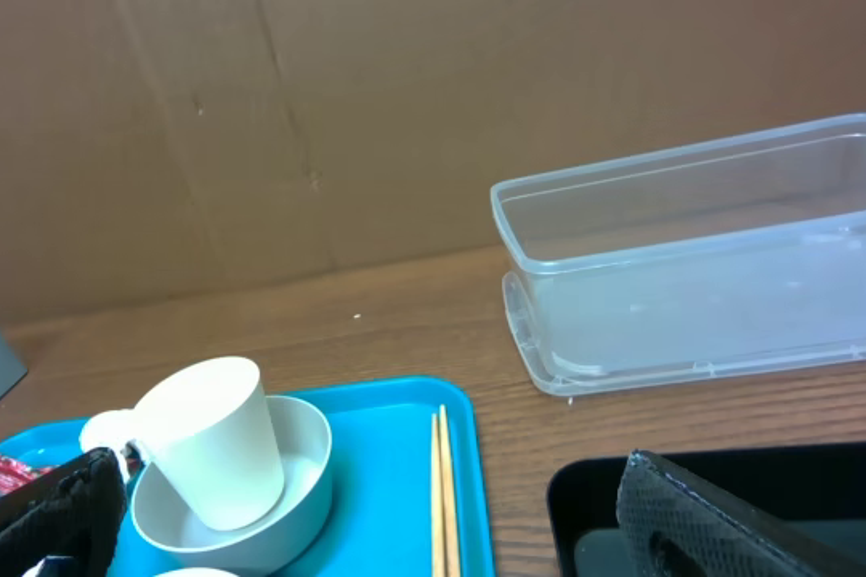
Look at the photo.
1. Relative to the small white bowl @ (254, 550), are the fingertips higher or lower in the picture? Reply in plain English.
The fingertips are higher in the picture.
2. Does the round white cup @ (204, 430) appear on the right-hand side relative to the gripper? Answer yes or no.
no
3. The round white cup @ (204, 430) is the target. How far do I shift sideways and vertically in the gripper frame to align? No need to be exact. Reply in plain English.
The in-plane displacement from the gripper axis to the round white cup @ (204, 430) amounts to 9 centimeters left and 11 centimeters down.
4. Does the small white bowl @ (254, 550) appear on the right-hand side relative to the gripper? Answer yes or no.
no
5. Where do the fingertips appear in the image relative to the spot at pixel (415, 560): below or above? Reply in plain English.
The fingertips appear above the spot at pixel (415, 560) in the image.
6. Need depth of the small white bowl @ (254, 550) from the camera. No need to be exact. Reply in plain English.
It's 27 centimeters away.
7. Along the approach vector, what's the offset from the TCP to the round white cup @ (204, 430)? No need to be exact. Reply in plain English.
The round white cup @ (204, 430) is 14 centimeters ahead.
